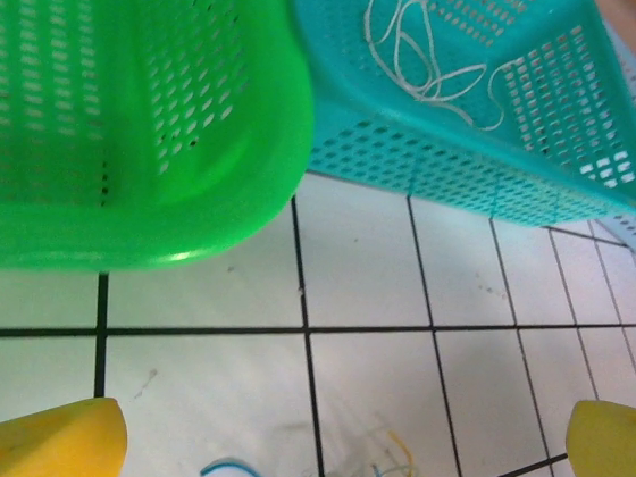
Since the green basket seen at 144,124 won't move, the teal basket seen at 569,127 must go to the left in the image to meet it.
Pushing the teal basket seen at 569,127 to the green basket seen at 144,124 moves it, in depth from the camera, closer
